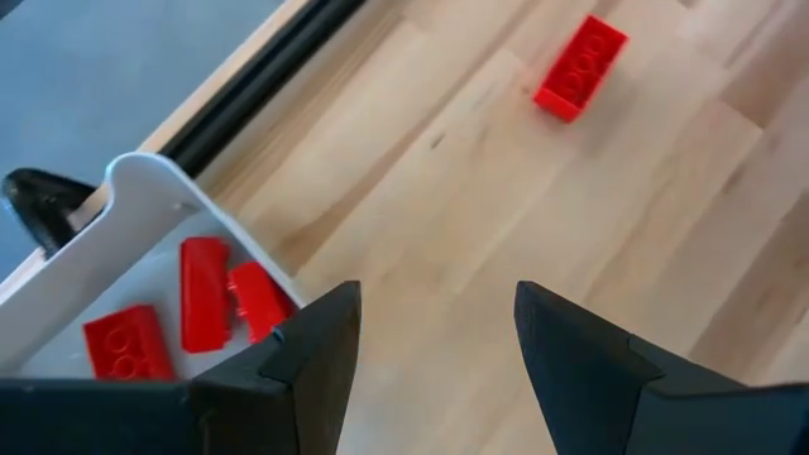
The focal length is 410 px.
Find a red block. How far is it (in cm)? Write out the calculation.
Pixel: (577, 73)
Endpoints: (553, 112), (607, 24)
Span in the image = sqrt((607 - 553)^2 + (112 - 24)^2) = 103 px
True span: about 6.8 cm
Distance = focal length * true span / span in the image = 410 * 6.8 / 103 = 27.1 cm
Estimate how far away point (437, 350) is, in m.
0.260
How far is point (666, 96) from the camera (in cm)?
28.7
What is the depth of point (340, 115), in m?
0.284
